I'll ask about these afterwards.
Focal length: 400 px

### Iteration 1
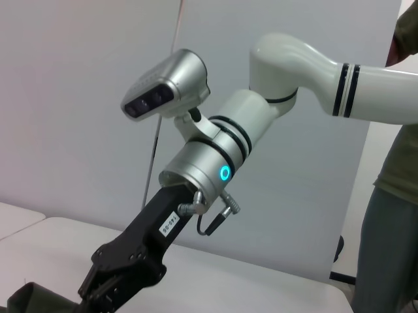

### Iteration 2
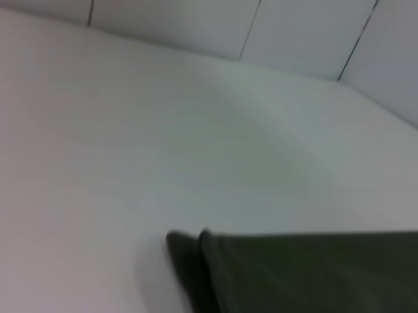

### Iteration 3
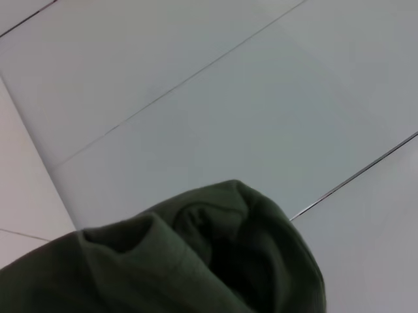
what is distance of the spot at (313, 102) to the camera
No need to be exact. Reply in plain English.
From the viewpoint of this photo, the spot at (313, 102) is 81 cm away.
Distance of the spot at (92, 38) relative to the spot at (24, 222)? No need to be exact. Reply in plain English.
The direct distance between the spot at (24, 222) and the spot at (92, 38) works out to 50 cm.
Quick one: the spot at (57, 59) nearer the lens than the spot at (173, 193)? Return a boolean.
False
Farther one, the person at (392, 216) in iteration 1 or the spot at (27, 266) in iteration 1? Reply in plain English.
Comparing the person at (392, 216) in iteration 1 with the spot at (27, 266) in iteration 1, the object at greater depth is the person at (392, 216) in iteration 1.
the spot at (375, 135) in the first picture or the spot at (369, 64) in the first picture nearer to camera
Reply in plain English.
When the spot at (375, 135) in the first picture and the spot at (369, 64) in the first picture are compared by distance to the camera, the closer is the spot at (369, 64) in the first picture.
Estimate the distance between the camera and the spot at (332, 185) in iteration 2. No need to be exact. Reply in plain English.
Relative to the camera, the spot at (332, 185) in iteration 2 sits at a depth of 58 cm.
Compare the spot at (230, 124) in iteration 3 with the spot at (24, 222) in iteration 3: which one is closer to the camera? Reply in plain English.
Between the spot at (230, 124) in iteration 3 and the spot at (24, 222) in iteration 3, the one closer to the camera is the spot at (24, 222) in iteration 3.
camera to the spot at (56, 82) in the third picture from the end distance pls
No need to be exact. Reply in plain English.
In camera coordinates, the spot at (56, 82) in the third picture from the end has a depth of 79 cm.
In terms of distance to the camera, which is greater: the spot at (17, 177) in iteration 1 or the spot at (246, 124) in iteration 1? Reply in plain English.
Of the spot at (17, 177) in iteration 1 and the spot at (246, 124) in iteration 1, the one sitting further away is the spot at (17, 177) in iteration 1.
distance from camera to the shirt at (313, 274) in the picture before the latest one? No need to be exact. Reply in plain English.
The shirt at (313, 274) in the picture before the latest one has a depth from the camera of 38 cm.
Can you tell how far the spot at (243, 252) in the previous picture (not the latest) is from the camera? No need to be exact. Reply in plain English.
The distance between the lens and the spot at (243, 252) in the previous picture (not the latest) is 37 cm.
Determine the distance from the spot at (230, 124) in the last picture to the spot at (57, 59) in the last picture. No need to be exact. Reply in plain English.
As the crow flies, the spot at (230, 124) in the last picture to the spot at (57, 59) in the last picture is 45 cm.
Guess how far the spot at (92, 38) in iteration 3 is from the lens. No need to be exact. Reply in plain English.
The photo places the spot at (92, 38) in iteration 3 at a depth of 94 cm.
